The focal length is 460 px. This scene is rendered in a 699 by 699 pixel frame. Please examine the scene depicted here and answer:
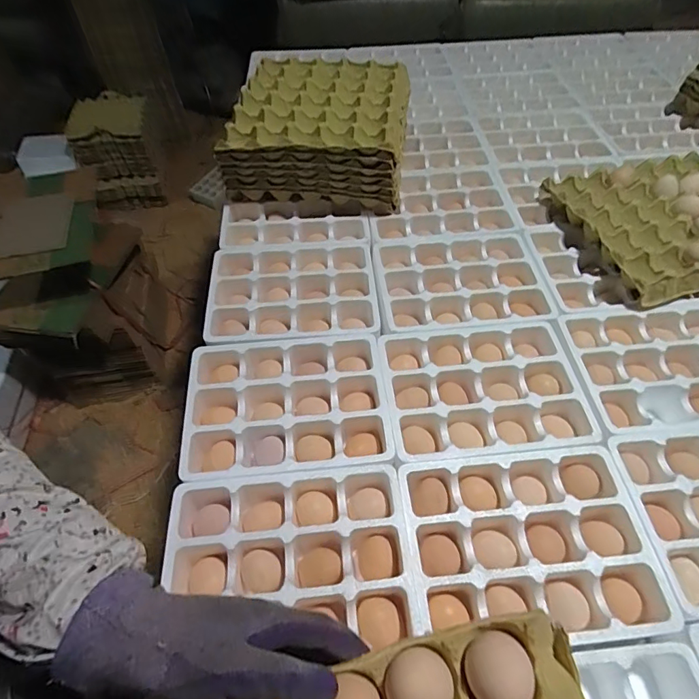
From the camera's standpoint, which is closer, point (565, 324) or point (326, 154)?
point (565, 324)

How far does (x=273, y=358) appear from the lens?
0.616m

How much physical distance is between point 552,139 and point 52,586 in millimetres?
1033

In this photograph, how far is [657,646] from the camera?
1.327ft

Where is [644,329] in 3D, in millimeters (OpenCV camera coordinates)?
(411, -27, 632)

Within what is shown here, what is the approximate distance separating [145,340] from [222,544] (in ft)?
3.685

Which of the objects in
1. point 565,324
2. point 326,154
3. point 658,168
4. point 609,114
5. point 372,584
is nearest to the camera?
point 372,584

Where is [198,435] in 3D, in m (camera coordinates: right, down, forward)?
(-0.177, 0.101, 0.538)

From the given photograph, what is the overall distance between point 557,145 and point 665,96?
0.341m

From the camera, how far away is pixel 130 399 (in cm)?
153.0

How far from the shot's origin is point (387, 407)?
55.5cm

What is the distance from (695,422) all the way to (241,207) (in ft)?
2.366

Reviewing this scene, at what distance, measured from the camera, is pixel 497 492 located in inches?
20.04

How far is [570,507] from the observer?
0.478m

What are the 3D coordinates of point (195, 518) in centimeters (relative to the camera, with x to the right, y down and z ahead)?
(-17.2, 19.0, 51.2)

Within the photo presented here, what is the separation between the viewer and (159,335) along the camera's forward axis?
1561 millimetres

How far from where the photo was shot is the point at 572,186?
0.748m

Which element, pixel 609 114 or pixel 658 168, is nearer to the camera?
pixel 658 168

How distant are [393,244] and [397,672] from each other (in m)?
0.581

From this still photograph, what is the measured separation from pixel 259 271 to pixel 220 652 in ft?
1.760

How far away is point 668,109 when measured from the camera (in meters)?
0.963

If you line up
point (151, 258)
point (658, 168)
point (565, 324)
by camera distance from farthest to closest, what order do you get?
point (151, 258) → point (658, 168) → point (565, 324)

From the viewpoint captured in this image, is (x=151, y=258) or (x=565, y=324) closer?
(x=565, y=324)
